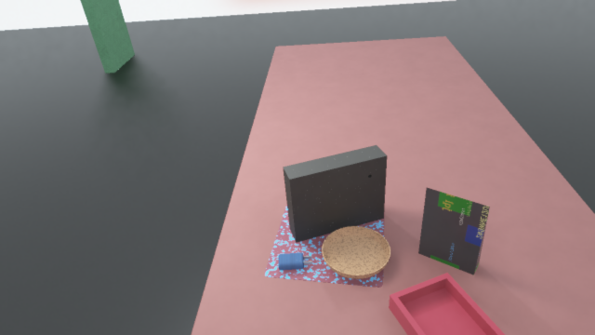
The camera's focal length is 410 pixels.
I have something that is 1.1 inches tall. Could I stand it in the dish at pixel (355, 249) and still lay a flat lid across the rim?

no

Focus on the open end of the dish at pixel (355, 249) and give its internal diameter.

4.6 inches

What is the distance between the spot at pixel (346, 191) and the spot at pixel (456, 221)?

7.7 inches

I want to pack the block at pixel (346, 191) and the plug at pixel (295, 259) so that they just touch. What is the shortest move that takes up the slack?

1.5 inches

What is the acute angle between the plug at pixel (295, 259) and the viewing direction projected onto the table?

88 degrees

